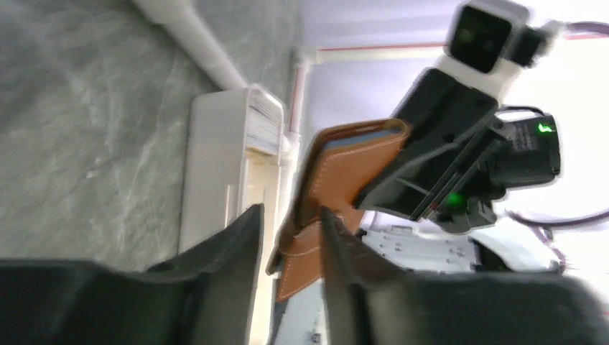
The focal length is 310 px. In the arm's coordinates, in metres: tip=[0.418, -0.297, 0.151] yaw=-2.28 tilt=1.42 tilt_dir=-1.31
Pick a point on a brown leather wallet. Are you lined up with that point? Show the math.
Brown leather wallet: at (341, 168)
Spot straight below the gripper: (291, 210)
Gap right in the image ≈ 0.014 m
Gap up in the image ≈ 0.021 m
Image right, in the arm's axes = (cos(yaw), sin(yaw)) = (cos(-2.28), sin(-2.28)) = (-0.651, -0.759)
Image up, in the arm's axes = (-sin(yaw), cos(yaw)) = (0.759, -0.651)
Move = gap right × image right + gap up × image up = 0.014 × (-0.651, -0.759) + 0.021 × (0.759, -0.651) = (0.007, -0.024) m
New position = tip + move = (0.418, -0.297) + (0.007, -0.024) = (0.425, -0.321) m
Length of the move = √(0.007² + (-0.024)²) = 0.025 m
Lined up (within 0.02 m)? 0.025 ≥ 0.02, so no
